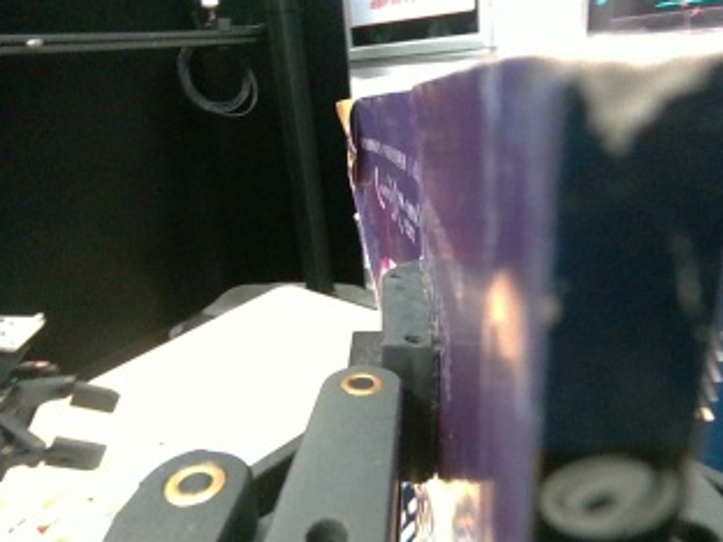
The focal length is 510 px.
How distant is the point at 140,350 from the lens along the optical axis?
169.3 cm

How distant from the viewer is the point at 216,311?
1.860 m

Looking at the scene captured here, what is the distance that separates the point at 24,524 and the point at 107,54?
51.38 inches

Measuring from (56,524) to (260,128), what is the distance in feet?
5.034

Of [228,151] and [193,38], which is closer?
[193,38]

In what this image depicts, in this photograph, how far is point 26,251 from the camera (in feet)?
4.507

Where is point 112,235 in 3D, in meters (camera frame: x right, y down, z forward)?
(-0.728, -0.106, 1.531)

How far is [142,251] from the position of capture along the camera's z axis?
1.618 m

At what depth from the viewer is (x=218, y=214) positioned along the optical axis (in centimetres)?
178.9

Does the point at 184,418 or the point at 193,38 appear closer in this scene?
the point at 184,418

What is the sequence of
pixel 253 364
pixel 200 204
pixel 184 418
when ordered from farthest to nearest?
1. pixel 200 204
2. pixel 253 364
3. pixel 184 418

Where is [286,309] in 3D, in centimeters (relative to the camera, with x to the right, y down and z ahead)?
(-11.4, 5.9, 78.6)

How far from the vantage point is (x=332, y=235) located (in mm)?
1899

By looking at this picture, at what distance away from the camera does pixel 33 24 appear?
124.1cm

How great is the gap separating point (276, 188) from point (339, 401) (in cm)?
185.4

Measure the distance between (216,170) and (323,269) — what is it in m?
0.516

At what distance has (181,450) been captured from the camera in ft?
1.705
